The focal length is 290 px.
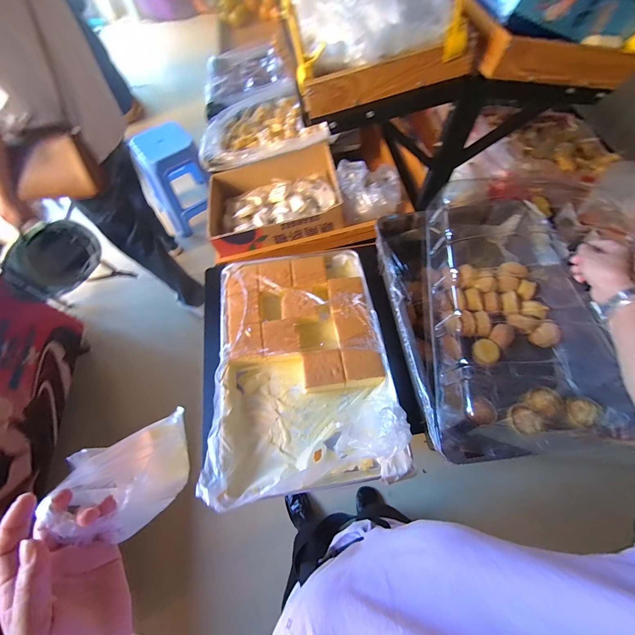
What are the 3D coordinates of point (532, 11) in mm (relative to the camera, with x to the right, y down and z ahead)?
(390, -555, 528)

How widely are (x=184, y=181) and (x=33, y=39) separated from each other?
3.908ft

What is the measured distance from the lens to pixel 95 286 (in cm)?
157.0

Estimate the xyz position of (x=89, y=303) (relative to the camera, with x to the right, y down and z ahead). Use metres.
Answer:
(-1.242, -0.077, 1.590)

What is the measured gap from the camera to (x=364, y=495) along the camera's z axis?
1.191 meters

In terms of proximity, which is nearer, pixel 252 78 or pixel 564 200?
pixel 564 200

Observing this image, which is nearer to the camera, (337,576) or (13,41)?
(337,576)

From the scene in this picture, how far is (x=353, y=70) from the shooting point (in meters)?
0.565

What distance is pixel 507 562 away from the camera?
0.209m

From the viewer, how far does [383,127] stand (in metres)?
0.950

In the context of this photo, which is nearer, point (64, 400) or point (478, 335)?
point (478, 335)

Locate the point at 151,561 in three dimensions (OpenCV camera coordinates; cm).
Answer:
(-55.8, 82.1, 98.0)

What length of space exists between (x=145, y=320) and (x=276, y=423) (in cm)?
142.6

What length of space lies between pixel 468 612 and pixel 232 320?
68.5cm

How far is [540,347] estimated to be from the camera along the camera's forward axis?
0.732 metres

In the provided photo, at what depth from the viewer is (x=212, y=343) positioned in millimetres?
773

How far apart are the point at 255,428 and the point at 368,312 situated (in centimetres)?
40.3

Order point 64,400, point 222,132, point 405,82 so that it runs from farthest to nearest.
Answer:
point 64,400, point 222,132, point 405,82

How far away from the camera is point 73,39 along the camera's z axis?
853mm

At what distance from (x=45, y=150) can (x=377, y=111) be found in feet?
3.267

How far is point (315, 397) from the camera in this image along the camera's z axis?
0.715 m

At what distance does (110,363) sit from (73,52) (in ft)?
3.997

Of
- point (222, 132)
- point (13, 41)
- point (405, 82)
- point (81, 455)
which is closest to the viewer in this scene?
point (81, 455)
